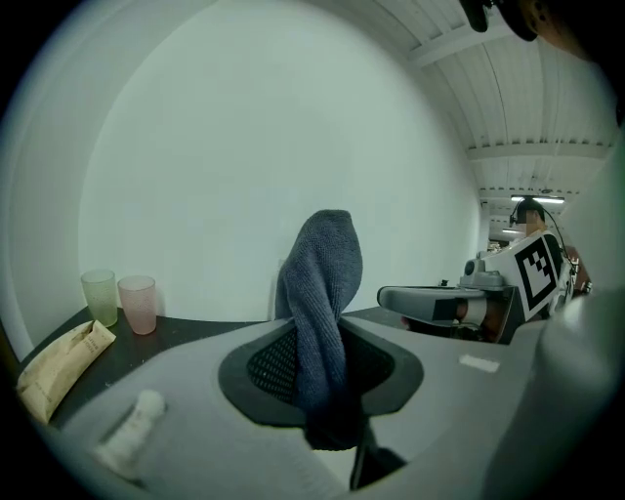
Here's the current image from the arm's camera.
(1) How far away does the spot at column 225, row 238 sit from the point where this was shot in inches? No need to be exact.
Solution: roughly 12 in
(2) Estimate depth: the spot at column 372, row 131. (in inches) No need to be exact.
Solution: roughly 18 in
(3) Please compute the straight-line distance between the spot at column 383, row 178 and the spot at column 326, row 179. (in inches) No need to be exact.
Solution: roughly 10 in
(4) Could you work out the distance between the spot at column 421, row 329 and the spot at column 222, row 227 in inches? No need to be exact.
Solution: roughly 15 in
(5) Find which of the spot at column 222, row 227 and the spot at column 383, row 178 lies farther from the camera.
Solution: the spot at column 383, row 178
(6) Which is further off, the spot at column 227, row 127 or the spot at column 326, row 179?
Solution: the spot at column 326, row 179
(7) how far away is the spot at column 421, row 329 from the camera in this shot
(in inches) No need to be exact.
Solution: roughly 5 in
